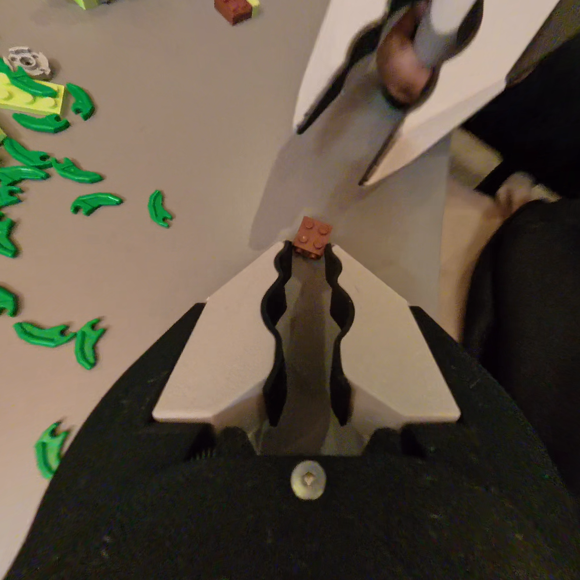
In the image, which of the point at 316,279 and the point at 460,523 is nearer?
the point at 460,523

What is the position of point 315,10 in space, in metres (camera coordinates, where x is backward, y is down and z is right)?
(-0.213, -0.211, 0.020)

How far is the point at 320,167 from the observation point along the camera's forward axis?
0.181 meters

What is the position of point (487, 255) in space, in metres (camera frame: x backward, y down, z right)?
(-0.207, -0.027, 0.147)

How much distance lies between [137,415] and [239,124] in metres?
0.162

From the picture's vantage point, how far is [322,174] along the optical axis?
0.591 ft

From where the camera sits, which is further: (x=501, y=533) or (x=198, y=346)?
(x=198, y=346)

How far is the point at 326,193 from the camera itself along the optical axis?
178 mm

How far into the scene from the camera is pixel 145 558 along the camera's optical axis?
0.149 ft

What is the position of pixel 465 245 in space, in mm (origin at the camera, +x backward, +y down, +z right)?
(-233, -38, 146)

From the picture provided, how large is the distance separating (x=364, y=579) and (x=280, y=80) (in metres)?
0.230

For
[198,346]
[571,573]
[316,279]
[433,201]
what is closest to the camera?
[571,573]

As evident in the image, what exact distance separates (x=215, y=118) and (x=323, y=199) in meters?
0.076

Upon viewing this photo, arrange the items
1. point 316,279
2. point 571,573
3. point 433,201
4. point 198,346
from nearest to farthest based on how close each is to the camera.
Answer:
1. point 571,573
2. point 198,346
3. point 316,279
4. point 433,201

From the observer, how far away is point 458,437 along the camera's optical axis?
5.9 centimetres

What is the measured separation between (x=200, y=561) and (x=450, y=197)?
11.15 inches

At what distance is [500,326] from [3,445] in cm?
23.3

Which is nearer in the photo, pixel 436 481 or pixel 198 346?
pixel 436 481

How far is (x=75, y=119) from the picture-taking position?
0.146m

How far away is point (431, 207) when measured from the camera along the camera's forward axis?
200mm

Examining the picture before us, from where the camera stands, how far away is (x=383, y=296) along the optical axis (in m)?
0.097

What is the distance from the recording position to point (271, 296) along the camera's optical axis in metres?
0.101
